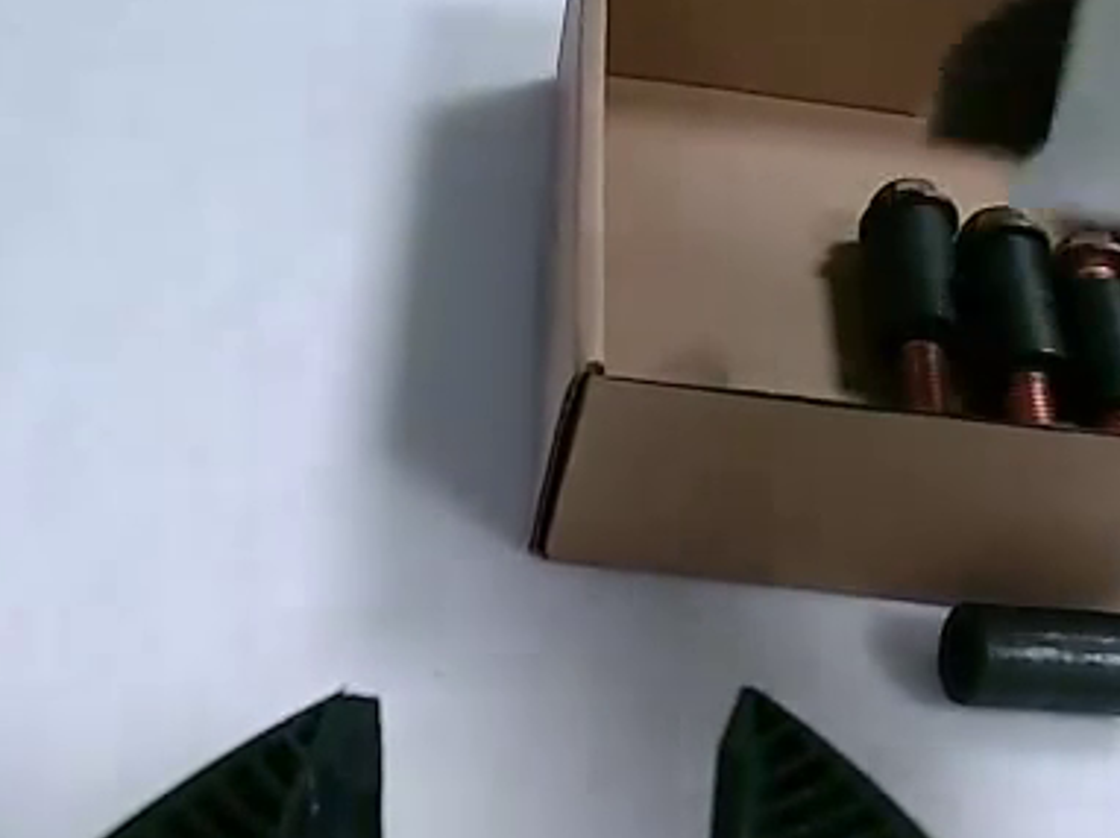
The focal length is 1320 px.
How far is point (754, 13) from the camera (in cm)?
33.4
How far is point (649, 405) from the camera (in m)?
0.21
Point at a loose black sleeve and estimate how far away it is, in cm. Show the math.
Location: (1056, 660)
Edges: (1054, 714), (1061, 612)
Size in pixels = sqrt((1061 - 1054)^2 + (714 - 612)^2) = 102 px
Real size: about 1.8 cm
Depth = focal length * real size / size in pixels = 1320 * 1.8 / 102 = 23.3 cm
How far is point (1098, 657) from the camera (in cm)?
22.8
